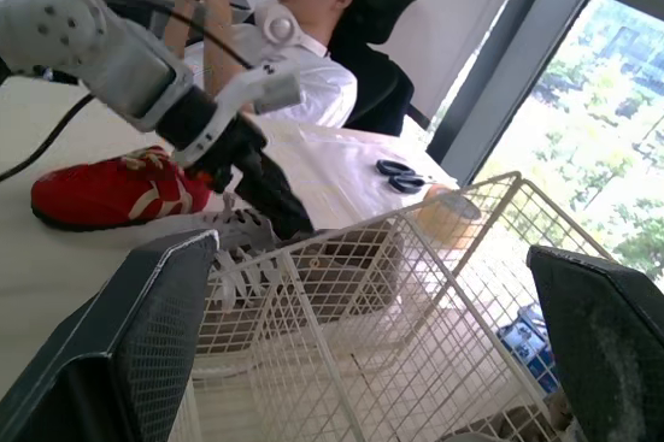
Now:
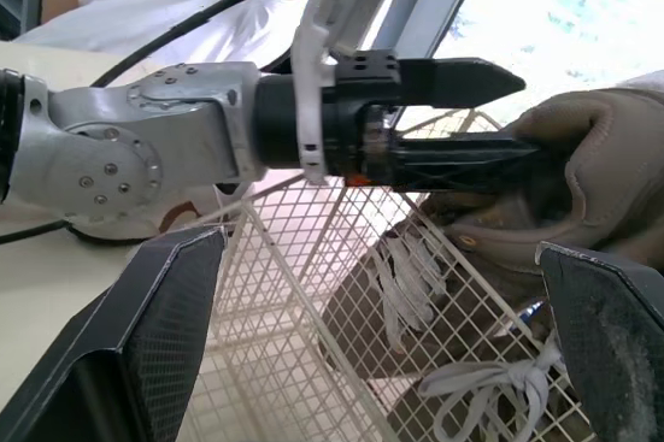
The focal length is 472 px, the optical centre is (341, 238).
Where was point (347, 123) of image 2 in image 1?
moved
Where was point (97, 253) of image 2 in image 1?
hidden
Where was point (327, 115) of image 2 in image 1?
moved
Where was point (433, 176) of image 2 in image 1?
moved
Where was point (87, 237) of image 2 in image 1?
hidden
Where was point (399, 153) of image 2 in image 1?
moved
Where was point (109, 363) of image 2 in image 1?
on the gripper
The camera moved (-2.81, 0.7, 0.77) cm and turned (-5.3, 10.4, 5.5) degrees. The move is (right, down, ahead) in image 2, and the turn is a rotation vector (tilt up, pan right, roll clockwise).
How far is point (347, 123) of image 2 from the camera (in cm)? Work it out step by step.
Same point in image 1: it moved, so can't triangulate
Depth ≈ 21.1 cm
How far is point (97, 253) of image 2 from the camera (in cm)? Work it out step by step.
Same point in image 1: hidden, so can't triangulate
Depth ≈ 37.3 cm
